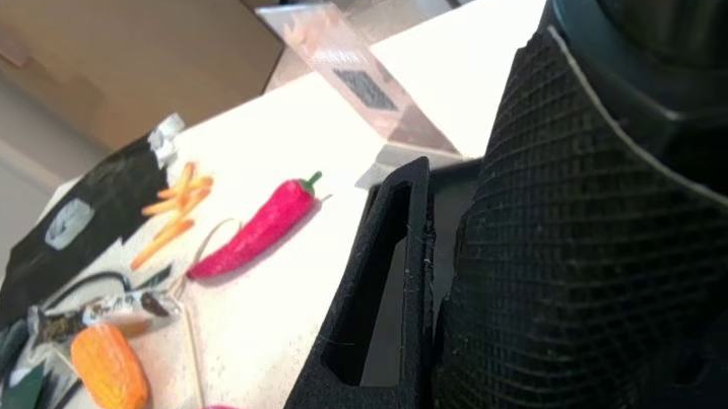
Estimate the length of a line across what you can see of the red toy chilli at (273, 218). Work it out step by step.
Physical size ~ 14.3 cm
Edge pixels: (210, 277), (321, 174)
Size in pixels = sqrt((321 - 210)**2 + (277 - 174)**2) = 151 px
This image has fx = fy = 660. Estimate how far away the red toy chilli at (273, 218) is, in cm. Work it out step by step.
Distance = focal length * physical size / size in pixels = 660 * 14.3 / 151 = 62.5 cm
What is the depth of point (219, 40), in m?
2.828
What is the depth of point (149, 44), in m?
2.526
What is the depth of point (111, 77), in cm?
237.0
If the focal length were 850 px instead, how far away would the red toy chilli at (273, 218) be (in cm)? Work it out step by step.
Distance = focal length * physical size / size in pixels = 850 * 14.3 / 151 = 80.5 cm
